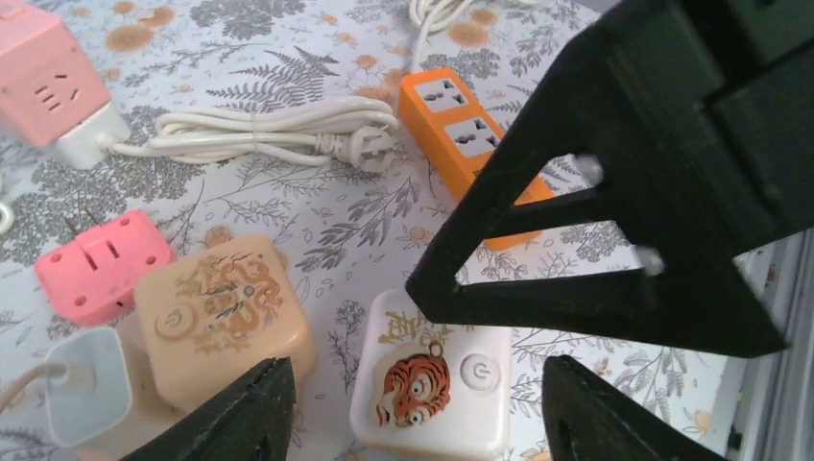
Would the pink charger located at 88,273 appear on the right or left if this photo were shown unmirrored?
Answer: left
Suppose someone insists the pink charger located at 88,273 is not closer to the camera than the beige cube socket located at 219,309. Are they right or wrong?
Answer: right
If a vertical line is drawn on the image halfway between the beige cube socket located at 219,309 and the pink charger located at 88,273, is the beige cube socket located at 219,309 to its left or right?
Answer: right
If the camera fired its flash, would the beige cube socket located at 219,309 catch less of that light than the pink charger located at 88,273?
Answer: no
